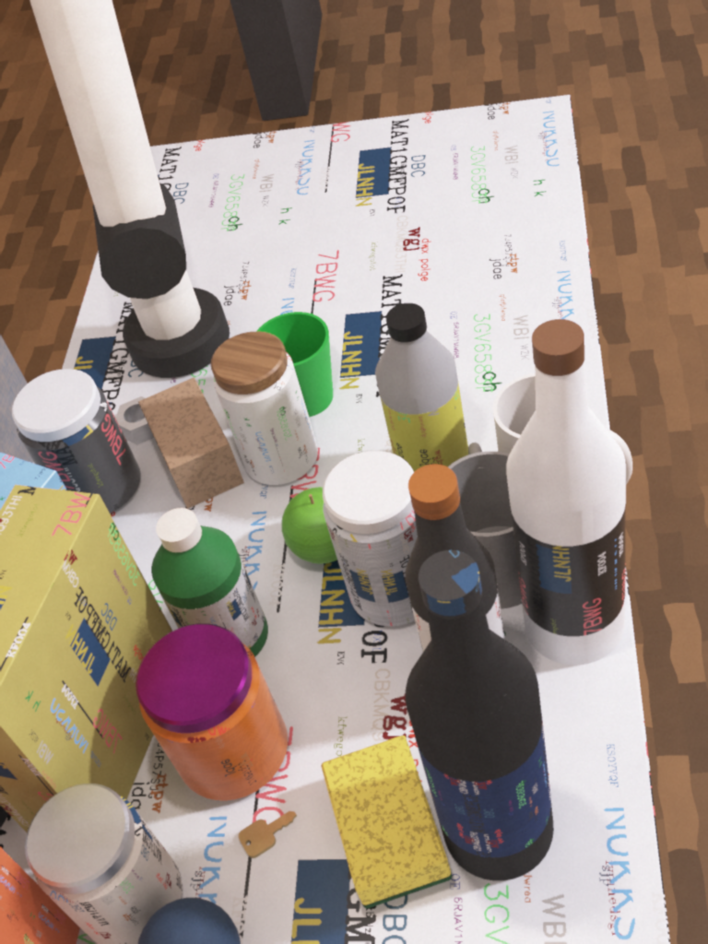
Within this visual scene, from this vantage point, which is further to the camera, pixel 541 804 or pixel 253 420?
pixel 253 420

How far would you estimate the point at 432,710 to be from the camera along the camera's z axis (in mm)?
633

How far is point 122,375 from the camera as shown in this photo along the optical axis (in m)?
1.166

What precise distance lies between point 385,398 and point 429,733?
0.339m

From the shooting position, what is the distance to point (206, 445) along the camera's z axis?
3.293 feet

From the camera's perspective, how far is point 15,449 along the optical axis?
1.728m

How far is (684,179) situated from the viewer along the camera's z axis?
2.195 meters

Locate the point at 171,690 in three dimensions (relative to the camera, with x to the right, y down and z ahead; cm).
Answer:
(-12.2, 14.6, 77.8)

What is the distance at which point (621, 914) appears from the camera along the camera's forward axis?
0.746m

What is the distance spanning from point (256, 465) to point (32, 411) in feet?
0.636

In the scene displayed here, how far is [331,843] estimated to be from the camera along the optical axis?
0.811m

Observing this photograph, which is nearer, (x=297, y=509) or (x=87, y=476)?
(x=297, y=509)

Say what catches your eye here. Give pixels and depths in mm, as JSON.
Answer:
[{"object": "jar", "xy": [264, 407], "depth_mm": 954}]

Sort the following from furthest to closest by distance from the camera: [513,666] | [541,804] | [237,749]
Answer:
[237,749], [541,804], [513,666]

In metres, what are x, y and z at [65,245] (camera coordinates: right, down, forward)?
(-0.597, -0.469, 2.406)

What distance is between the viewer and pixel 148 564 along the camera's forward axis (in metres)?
1.002

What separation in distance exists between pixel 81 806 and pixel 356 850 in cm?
18.2

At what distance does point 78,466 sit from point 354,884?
0.429m
